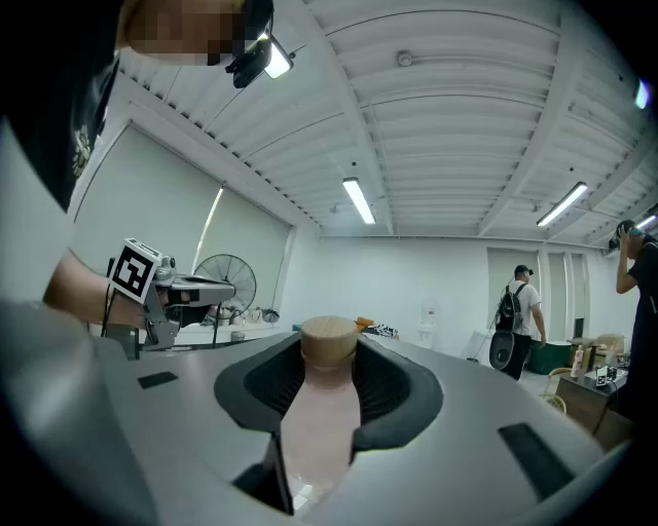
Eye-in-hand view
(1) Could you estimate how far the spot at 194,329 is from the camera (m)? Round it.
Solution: It's roughly 1.78 m from the lens.
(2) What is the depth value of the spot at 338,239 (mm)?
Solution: It's roughly 4314 mm from the lens.
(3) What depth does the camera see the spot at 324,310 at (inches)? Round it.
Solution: Roughly 154 in.
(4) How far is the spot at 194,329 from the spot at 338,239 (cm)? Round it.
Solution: About 375 cm, straight-line.
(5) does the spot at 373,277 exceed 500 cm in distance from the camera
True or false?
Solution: False.
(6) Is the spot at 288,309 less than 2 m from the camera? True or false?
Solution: False.
